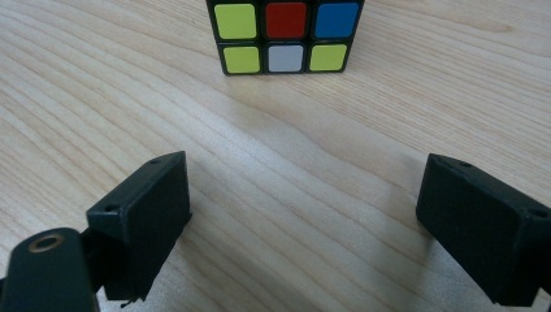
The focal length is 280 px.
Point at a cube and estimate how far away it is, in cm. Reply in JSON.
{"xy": [283, 35], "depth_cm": 11.2}
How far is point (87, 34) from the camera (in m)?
0.143
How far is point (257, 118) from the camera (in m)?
0.119
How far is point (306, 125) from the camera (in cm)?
11.7
